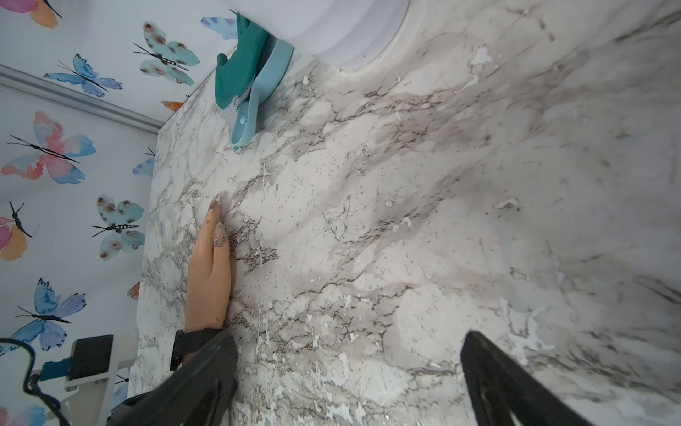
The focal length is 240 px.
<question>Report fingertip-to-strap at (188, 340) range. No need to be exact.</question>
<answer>From the end effector fingertips to the strap at (188, 340) it is 26 cm.</answer>
